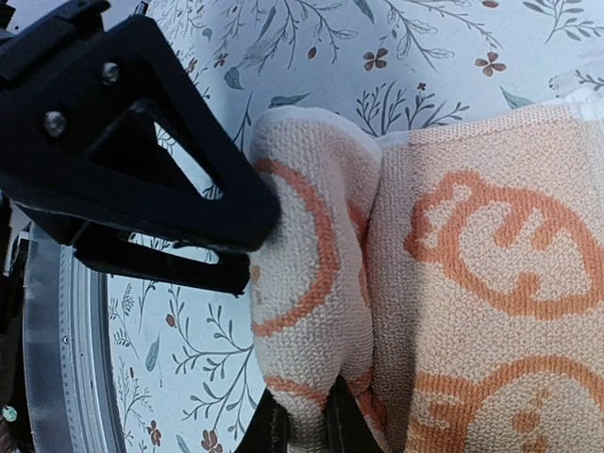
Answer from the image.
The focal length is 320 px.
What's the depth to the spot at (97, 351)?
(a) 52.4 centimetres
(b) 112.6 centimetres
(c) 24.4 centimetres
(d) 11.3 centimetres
c
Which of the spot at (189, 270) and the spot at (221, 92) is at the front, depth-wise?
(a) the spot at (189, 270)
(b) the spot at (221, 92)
a
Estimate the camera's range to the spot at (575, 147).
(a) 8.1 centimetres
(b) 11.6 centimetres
a
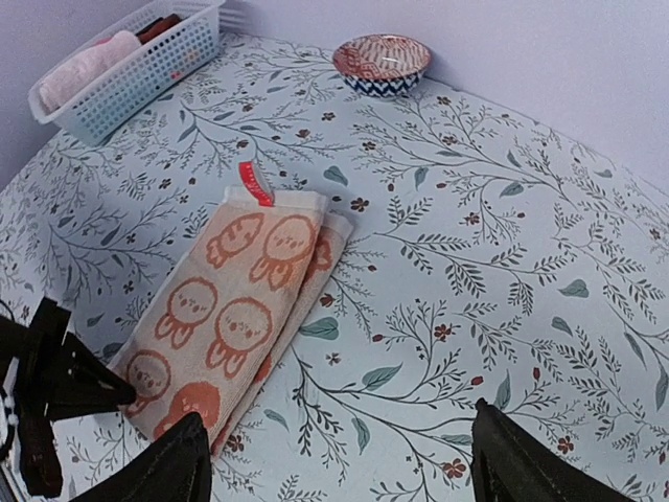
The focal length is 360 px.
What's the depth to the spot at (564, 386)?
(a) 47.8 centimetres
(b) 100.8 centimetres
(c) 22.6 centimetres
c
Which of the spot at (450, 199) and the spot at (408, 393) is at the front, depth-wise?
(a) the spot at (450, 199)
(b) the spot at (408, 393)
b
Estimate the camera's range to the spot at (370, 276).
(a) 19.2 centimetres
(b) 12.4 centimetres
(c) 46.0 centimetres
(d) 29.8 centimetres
d
